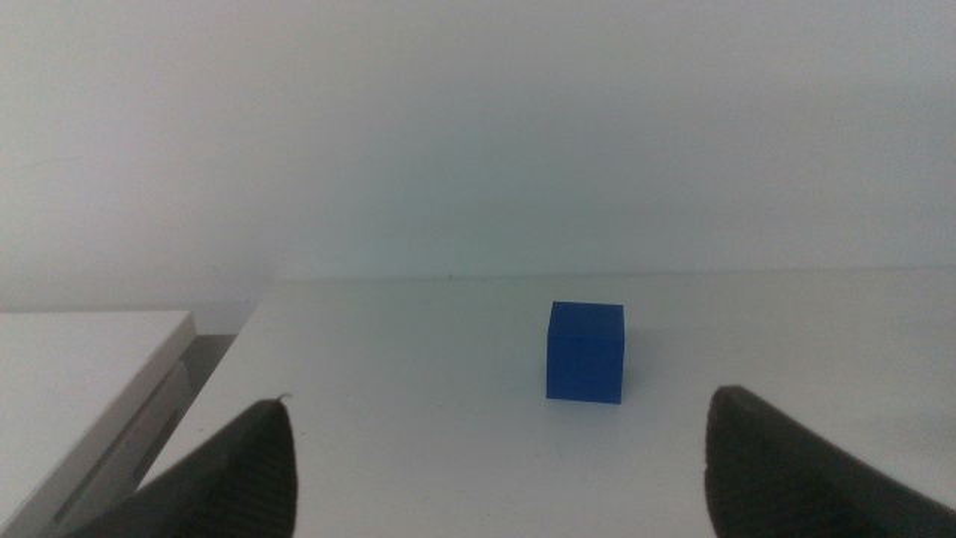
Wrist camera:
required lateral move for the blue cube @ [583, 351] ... right
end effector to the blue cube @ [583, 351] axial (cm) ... 29.6
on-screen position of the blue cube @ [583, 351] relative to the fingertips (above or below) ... above
